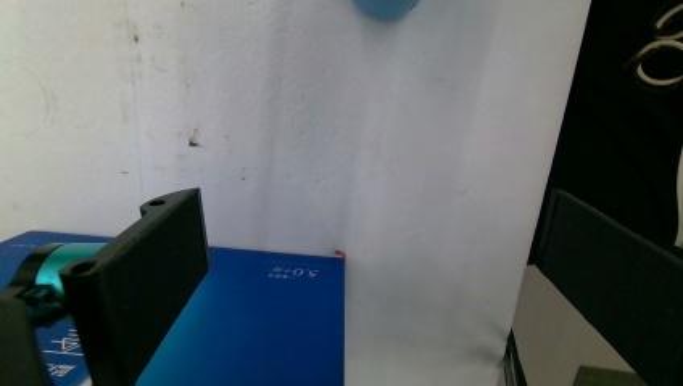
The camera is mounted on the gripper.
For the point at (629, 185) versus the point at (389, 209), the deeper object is the point at (629, 185).
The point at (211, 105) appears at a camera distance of 24.0 cm.
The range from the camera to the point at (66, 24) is 22.7 cm.
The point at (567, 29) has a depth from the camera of 22.5 cm.
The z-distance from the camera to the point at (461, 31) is 22.6 cm.
